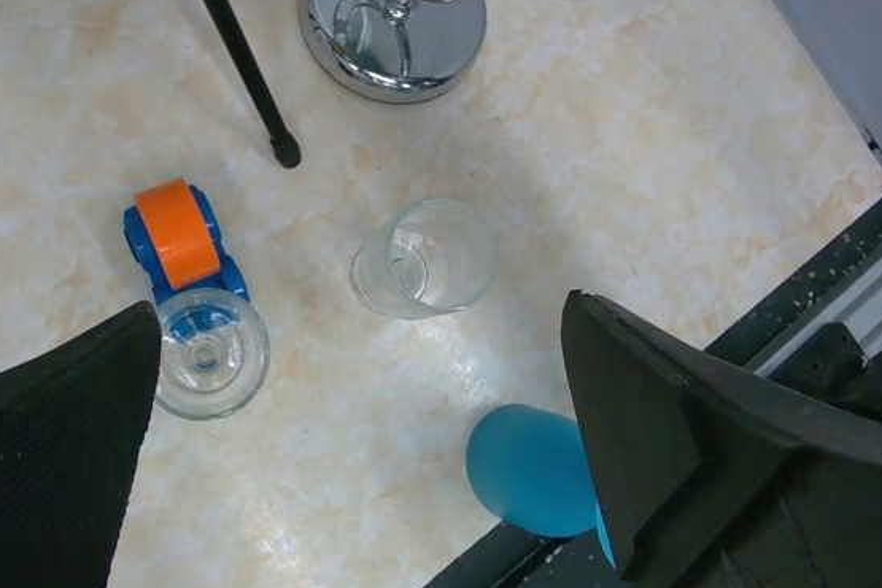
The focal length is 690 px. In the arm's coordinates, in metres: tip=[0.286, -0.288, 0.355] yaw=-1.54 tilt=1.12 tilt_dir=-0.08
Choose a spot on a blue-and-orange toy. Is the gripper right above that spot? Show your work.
Blue-and-orange toy: at (174, 239)
Spot straight below the gripper: (269, 358)
Error right in the image ~ -0.055 m
Error up in the image ~ 0.068 m
Image right, in the arm's axes = (cos(yaw), sin(yaw)) = (cos(-1.54), sin(-1.54)) = (0.031, -1.000)
Image up, in the arm's axes = (-sin(yaw), cos(yaw)) = (1.000, 0.031)
Move = error right * image right + error up * image up = -0.055 * (0.031, -1.000) + 0.068 * (1.000, 0.031) = (0.066, 0.057) m
Goal = tip + move = (0.286, -0.288) + (0.066, 0.057) = (0.352, -0.231) m
Length of the move = sqrt(0.066**2 + 0.057**2) = 0.087 m
Lined up (within 0.02 m)? 0.087 >= 0.02, so no
